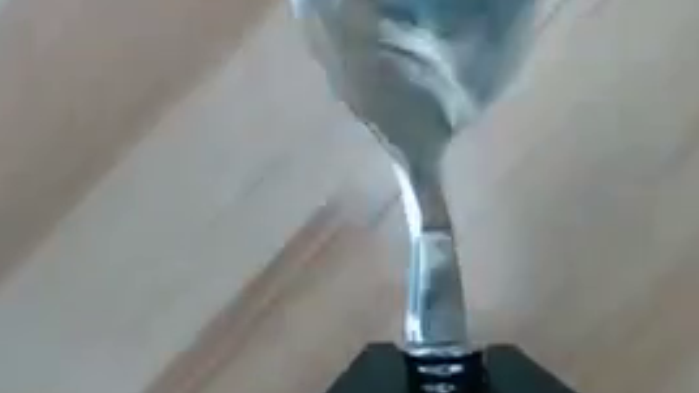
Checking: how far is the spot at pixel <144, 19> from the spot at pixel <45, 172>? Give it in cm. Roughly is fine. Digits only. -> 3
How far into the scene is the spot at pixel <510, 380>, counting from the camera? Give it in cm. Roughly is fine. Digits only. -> 9
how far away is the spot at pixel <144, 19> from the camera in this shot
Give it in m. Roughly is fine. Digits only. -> 0.15
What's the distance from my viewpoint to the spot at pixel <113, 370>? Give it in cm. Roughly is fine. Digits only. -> 13
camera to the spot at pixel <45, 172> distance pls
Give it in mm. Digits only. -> 143
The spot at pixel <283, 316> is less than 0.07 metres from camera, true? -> No
